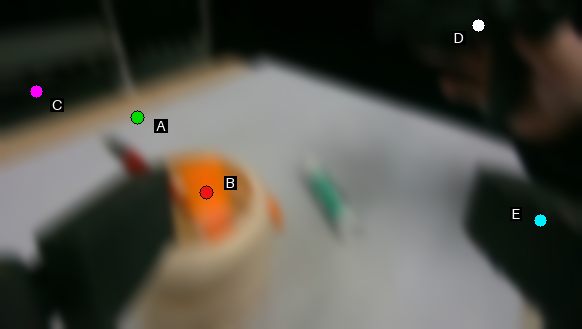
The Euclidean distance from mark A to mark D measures 0.41 meters.
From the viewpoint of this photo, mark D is 0.18 meters away.
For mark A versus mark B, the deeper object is mark A.
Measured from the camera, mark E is 0.06 meters away.
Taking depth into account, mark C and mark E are 2.24 meters apart.
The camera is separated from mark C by 1.68 meters.
